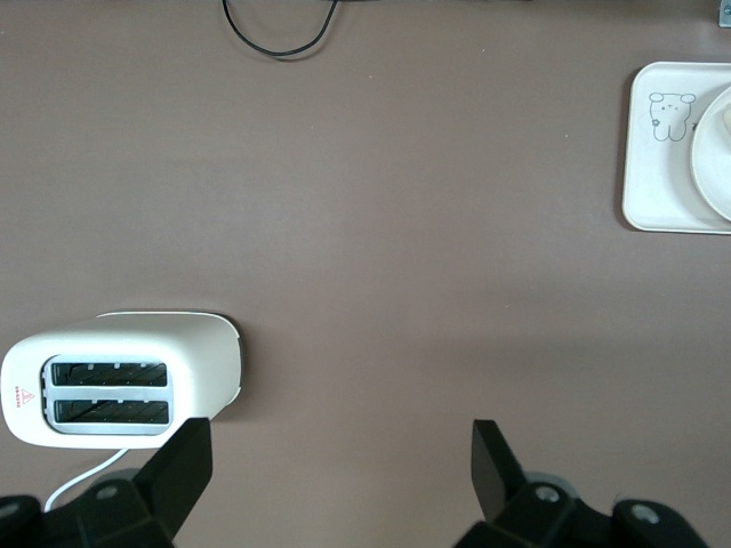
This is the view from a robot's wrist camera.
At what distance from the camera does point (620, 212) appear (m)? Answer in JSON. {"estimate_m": 0.601}
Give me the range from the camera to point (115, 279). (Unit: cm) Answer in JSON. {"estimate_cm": 61.6}
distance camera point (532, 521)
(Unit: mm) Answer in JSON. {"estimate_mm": 97}
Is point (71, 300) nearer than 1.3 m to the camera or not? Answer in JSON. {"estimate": true}
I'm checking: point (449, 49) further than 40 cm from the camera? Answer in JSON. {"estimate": true}
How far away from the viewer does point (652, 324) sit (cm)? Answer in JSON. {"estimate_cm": 60.6}
